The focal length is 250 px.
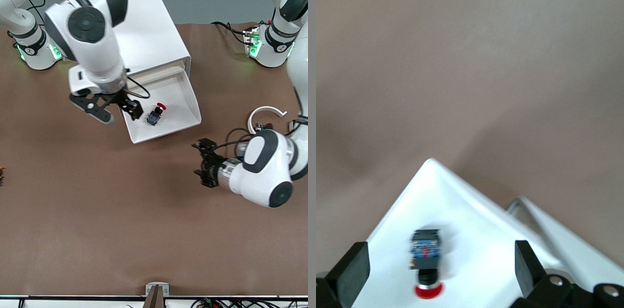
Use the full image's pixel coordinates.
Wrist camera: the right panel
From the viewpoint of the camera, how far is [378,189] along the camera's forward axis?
0.451 m

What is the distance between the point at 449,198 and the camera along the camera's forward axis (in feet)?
1.066

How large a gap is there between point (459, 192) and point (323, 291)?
0.757 feet

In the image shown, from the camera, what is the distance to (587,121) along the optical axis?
44.6cm

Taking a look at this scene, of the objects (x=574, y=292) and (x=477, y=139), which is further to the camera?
(x=477, y=139)

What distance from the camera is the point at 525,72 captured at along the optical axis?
426 millimetres

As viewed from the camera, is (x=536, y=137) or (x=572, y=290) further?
(x=536, y=137)

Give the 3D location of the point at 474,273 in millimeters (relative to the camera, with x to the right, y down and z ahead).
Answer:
(6, 169, 350)

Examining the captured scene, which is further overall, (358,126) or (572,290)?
(358,126)

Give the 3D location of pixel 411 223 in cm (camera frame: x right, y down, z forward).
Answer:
(-7.9, 9.3, 32.9)

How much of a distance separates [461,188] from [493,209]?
48mm

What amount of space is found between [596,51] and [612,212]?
0.969 ft

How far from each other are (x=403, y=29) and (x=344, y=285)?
398 mm

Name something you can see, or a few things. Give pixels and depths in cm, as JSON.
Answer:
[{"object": "drawer", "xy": [469, 214], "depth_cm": 33.0}, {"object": "button", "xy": [425, 256], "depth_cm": 30.4}]

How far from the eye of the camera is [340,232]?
461 millimetres

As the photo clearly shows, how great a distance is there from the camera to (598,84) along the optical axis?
435 millimetres

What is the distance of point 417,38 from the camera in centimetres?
40.8

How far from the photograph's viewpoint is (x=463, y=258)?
344mm
